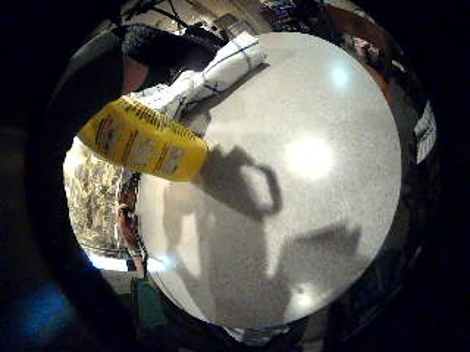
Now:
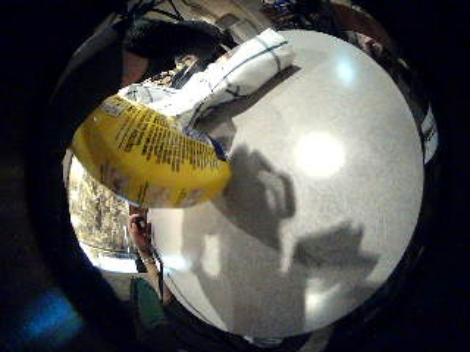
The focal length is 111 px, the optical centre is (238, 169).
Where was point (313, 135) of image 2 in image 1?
[267, 116]
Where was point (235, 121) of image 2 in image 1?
[212, 112]
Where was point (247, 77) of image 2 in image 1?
[222, 74]
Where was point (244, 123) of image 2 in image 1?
[218, 113]
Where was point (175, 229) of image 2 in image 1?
[158, 214]
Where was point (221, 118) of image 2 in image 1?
[200, 109]
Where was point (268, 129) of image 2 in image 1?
[234, 116]
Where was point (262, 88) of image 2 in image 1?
[236, 84]
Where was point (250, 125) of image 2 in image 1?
[222, 114]
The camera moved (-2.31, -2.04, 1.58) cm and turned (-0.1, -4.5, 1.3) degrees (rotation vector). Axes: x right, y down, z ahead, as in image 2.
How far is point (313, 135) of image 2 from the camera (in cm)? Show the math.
Same point in image 1: (267, 116)
Lens distortion: too large to triangulate
Estimated depth ≈ 6.6 cm
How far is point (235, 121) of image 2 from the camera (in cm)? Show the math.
Same point in image 1: (212, 112)
Lens distortion: too large to triangulate
Estimated depth ≈ 12.5 cm
